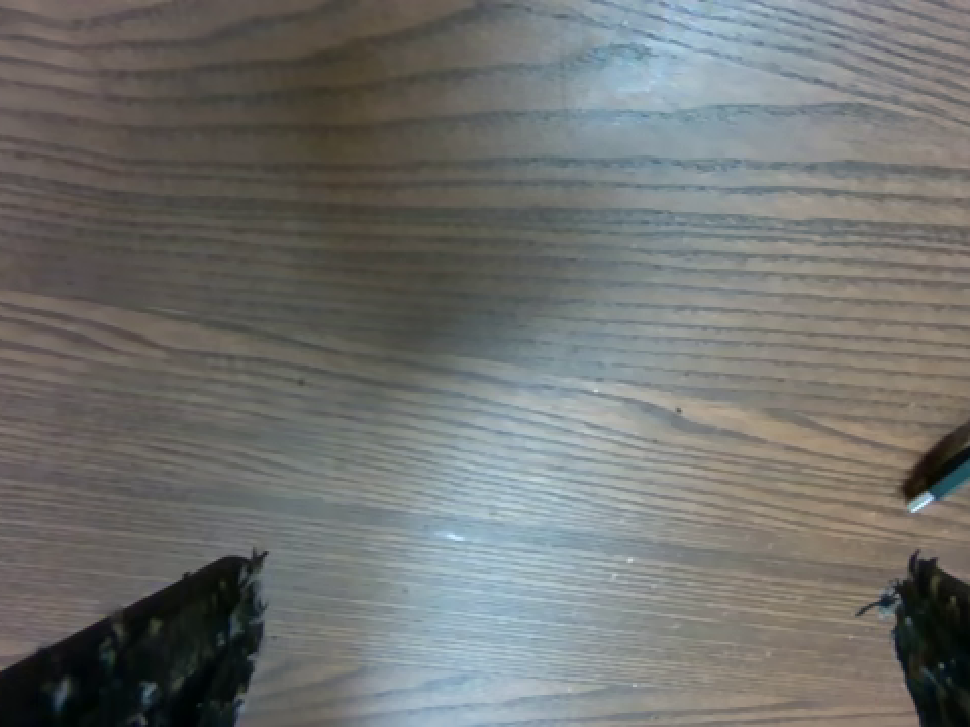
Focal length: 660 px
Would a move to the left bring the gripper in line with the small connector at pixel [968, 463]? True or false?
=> false
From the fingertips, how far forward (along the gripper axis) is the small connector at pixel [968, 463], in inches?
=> 6.6 inches
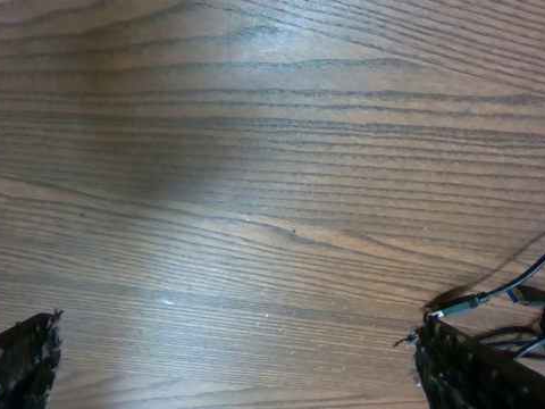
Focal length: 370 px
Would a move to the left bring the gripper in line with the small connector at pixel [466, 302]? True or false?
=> false
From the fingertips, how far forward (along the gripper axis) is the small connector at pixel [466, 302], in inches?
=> 6.7 inches
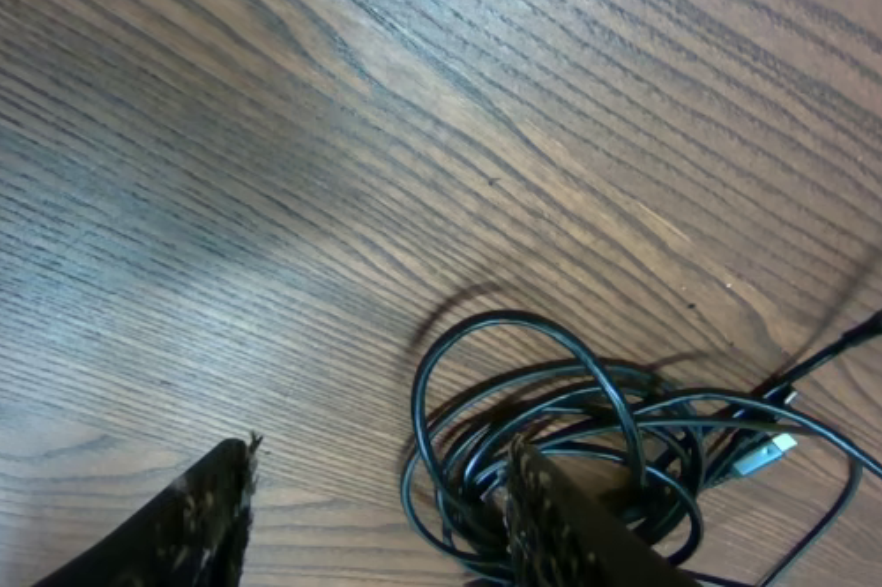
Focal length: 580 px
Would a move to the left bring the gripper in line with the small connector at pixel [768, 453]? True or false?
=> false
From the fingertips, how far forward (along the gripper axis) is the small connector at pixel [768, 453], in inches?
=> 5.1 inches
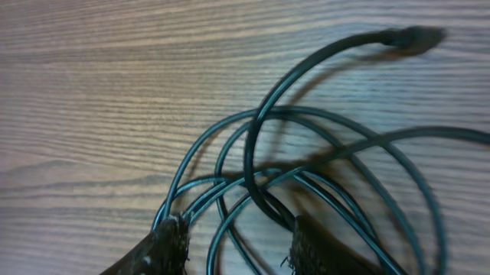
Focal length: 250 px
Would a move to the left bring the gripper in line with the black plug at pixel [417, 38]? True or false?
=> false
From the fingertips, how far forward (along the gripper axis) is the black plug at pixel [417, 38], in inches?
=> 2.7 inches
